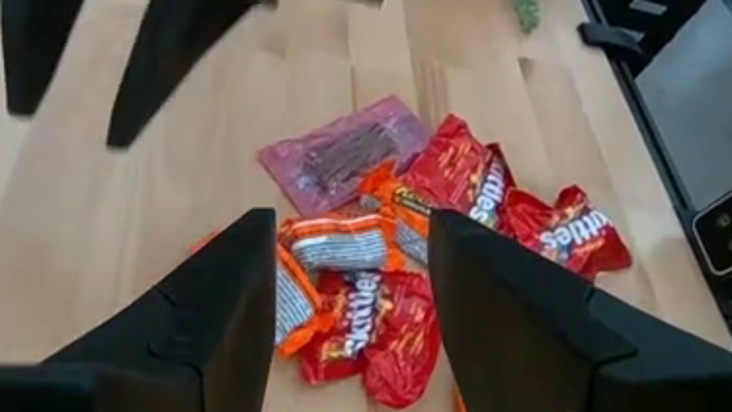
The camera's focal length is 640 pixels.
Q: If y counts upward from the bottom of the image, does max(y of the pinkish-mauve packet at (x=315, y=163), y of the red candy packet at (x=567, y=231)) equal the y of the pinkish-mauve packet at (x=315, y=163)?
A: yes
Q: Would 'it's to the right of the pinkish-mauve packet at (x=315, y=163)' be a correct hint for locating the red candy packet at (x=567, y=231) in this photo?
A: yes
Q: Keeping the red candy packet at (x=567, y=231) visible while masking the pinkish-mauve packet at (x=315, y=163), from which side of the image should a card slide in: left or right?
A: left
